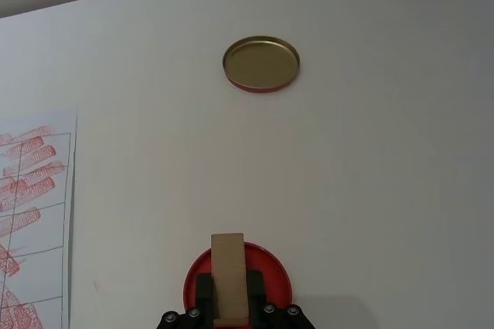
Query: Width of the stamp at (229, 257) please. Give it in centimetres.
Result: 1.6 centimetres
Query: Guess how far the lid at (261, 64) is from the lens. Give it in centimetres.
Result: 29.2 centimetres
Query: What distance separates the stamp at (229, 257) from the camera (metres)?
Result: 0.170 metres
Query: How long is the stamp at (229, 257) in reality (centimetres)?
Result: 4.6 centimetres
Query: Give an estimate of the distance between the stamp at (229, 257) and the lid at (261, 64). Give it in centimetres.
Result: 19.4 centimetres
